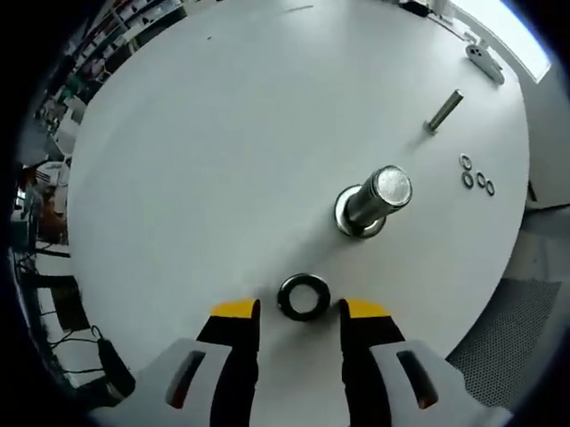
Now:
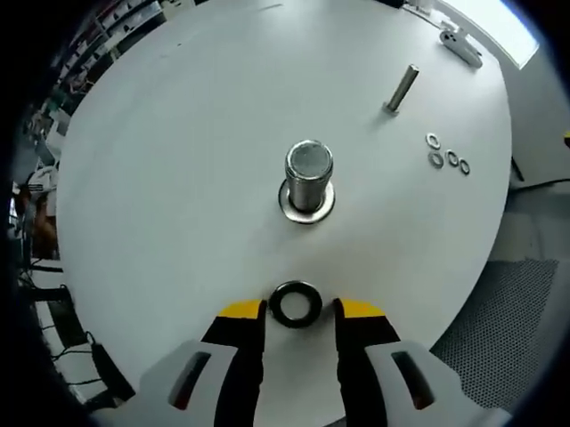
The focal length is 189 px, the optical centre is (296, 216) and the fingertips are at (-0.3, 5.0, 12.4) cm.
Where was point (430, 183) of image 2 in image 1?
[460, 202]
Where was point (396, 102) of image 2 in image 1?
[437, 122]
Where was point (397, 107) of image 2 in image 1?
[437, 126]
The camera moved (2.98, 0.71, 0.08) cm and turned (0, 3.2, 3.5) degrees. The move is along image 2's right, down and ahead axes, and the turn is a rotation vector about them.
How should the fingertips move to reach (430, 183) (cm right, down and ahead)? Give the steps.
In image 1: (460, 202)
Lens distortion: too large to triangulate
Depth by eye: about 13.7 cm
Right of the camera: about 12.0 cm
Down from the camera: about -3.0 cm
From the fingertips = (right, down, depth) - fingertips = (12.0, -3.0, 13.7) - (-0.3, 5.0, 12.4) = (12.3, -8.0, 1.3) cm
Between the fingers? no
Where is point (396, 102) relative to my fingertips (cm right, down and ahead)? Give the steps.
In image 1: (437, 122)
Lens distortion: too large to triangulate
Depth by eye: about 13.3 cm
Right of the camera: about 9.2 cm
Down from the camera: about -10.6 cm
From the fingertips = (right, down, depth) - fingertips = (9.2, -10.6, 13.3) - (-0.3, 5.0, 12.4) = (9.5, -15.6, 0.9) cm
Between the fingers? no
